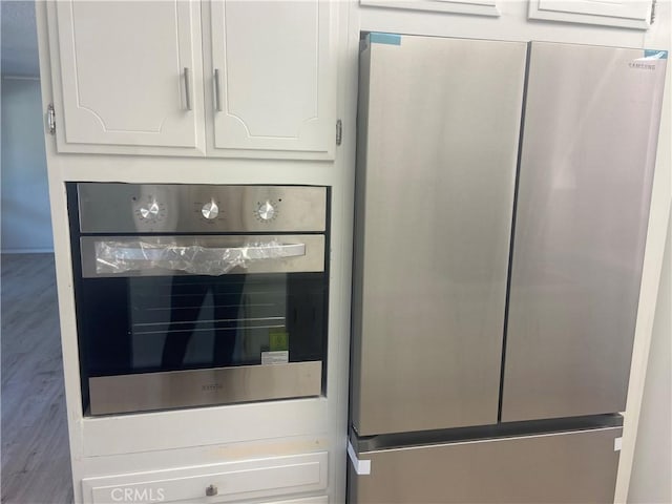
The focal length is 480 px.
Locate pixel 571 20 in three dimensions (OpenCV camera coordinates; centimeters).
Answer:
(67, -65, 136)

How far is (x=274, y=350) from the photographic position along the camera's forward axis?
141 cm

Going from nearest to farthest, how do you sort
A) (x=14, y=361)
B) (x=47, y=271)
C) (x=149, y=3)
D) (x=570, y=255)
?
(x=149, y=3) → (x=570, y=255) → (x=14, y=361) → (x=47, y=271)

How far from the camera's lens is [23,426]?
2.50 metres

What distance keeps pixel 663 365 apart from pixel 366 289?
1.07m

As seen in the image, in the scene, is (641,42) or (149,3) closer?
(149,3)

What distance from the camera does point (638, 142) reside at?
135 centimetres

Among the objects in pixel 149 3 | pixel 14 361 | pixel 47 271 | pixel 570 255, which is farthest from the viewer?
pixel 47 271

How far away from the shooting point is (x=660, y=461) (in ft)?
5.22

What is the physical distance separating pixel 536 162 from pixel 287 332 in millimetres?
840

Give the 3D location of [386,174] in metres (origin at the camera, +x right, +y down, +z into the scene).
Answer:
(0.13, -0.20, 1.24)

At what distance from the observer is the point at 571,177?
52.4 inches

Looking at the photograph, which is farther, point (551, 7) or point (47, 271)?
point (47, 271)

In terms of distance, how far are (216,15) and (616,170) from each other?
45.2 inches

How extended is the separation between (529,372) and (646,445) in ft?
2.04

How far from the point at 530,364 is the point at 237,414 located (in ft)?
2.83

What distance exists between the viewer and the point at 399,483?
137 centimetres

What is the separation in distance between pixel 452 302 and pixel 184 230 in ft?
2.46

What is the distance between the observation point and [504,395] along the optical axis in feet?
4.60

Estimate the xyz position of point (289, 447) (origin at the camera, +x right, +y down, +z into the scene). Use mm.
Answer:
(-140, 588, 1449)

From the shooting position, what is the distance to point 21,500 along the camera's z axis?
1.99 m

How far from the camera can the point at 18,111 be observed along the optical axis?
6121 millimetres

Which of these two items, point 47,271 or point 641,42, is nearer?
point 641,42
